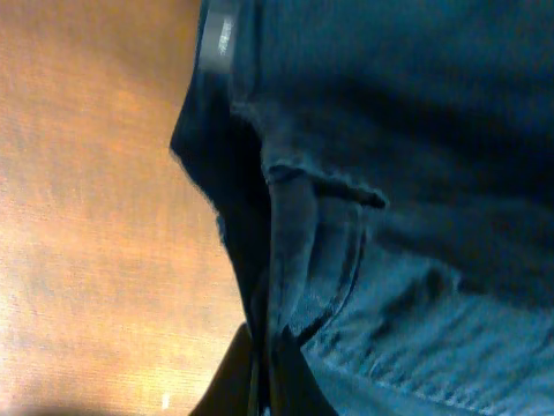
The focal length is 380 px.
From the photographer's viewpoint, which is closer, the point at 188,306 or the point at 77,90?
the point at 77,90

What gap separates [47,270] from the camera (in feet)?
0.797

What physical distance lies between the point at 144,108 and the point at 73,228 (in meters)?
0.093

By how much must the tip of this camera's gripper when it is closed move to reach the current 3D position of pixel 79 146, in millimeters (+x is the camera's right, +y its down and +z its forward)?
(-126, -74, 145)

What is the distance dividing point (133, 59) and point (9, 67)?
0.073 m

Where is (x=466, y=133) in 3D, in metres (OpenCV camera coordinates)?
(0.127, -0.050, 0.252)

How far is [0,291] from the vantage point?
236 mm

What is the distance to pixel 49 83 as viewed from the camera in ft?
0.757

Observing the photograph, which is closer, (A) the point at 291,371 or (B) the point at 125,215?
(A) the point at 291,371

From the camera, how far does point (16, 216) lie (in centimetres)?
23.4

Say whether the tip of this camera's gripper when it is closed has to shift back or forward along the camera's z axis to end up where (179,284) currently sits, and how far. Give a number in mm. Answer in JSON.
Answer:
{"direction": "forward", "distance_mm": 175}

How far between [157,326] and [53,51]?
0.195 m

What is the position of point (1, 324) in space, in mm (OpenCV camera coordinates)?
(-181, 76, 238)

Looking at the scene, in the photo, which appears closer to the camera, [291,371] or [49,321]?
[291,371]

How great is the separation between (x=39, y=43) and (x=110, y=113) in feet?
0.188

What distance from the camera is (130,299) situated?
0.261 meters

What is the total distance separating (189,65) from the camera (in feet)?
0.835

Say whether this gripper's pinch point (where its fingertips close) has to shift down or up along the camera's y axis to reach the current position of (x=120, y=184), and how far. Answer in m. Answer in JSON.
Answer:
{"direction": "up", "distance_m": 0.050}

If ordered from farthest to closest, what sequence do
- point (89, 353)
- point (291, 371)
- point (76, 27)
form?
point (89, 353) → point (76, 27) → point (291, 371)

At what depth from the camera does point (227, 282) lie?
280 millimetres

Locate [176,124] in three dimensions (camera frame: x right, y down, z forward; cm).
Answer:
(-7.0, -5.8, 25.6)

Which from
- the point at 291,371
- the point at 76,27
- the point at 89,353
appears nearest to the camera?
the point at 291,371

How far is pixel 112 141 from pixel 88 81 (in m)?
0.040

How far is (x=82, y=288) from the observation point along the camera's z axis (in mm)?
251

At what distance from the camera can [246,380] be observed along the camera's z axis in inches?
2.56

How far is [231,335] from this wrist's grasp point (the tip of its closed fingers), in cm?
20.4

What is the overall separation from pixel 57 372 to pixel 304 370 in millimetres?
255
